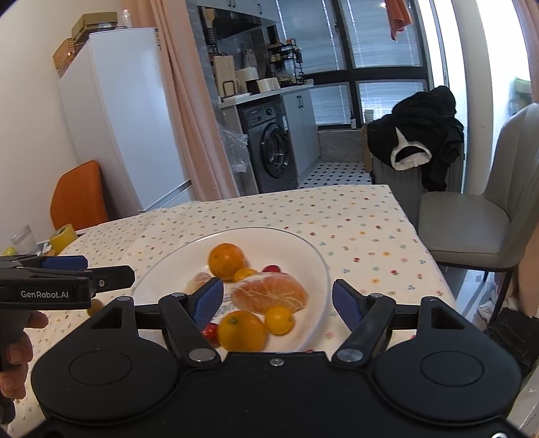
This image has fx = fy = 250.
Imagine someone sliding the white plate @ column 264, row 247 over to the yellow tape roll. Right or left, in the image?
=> left
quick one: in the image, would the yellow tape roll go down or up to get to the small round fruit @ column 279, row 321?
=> down
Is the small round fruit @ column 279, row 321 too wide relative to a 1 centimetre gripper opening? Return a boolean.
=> true
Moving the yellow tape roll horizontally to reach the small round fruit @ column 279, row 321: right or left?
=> right
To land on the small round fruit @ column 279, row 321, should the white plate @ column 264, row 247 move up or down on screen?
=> down
